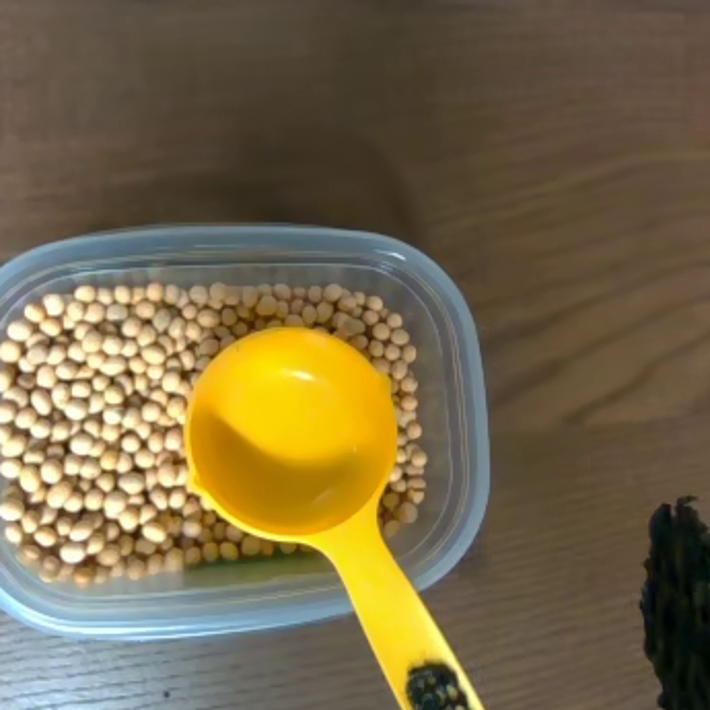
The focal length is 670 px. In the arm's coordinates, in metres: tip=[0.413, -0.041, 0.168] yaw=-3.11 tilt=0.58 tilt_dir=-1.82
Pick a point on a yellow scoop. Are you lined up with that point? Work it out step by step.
Yellow scoop: at (291, 408)
Where the gripper would land: (219, 520)
Gap right in the image ≈ 0.020 m
Gap up in the image ≈ 0.036 m
Image right, in the arm's axes = (cos(yaw), sin(yaw)) = (cos(-3.11), sin(-3.11)) = (-1.000, -0.032)
Image up, in the arm's axes = (-sin(yaw), cos(yaw)) = (0.032, -1.000)
Move = gap right · image right + gap up · image up = 0.020 · (-1.000, -0.032) + 0.036 · (0.032, -1.000) = (-0.019, -0.037) m
New position = tip + move = (0.413, -0.041) + (-0.019, -0.037) = (0.394, -0.078) m
Distance to move = √((-0.019)² + (-0.037)²) = 0.042 m
Lined up (within 0.02 m)? 0.042 ≥ 0.02, so no
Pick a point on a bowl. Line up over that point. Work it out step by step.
Bowl: at (245, 595)
Where the gripper would land: (219, 520)
Gap right in the image ≈ 0.007 m
Gap up in the image ≈ -0.021 m
Image right, in the arm's axes = (cos(yaw), sin(yaw)) = (cos(-3.11), sin(-3.11)) = (-1.000, -0.032)
Image up, in the arm's axes = (-sin(yaw), cos(yaw)) = (0.032, -1.000)
Move = gap right · image right + gap up · image up = 0.007 · (-1.000, -0.032) + (-0.021) · (0.032, -1.000) = (-0.008, 0.021) m
New position = tip + move = (0.413, -0.041) + (-0.008, 0.021) = (0.405, -0.020) m
Distance to move = √((-0.008)² + 0.021²) = 0.022 m
Lined up to begin with (within 0.02 m)? 0.022 ≥ 0.02, so no
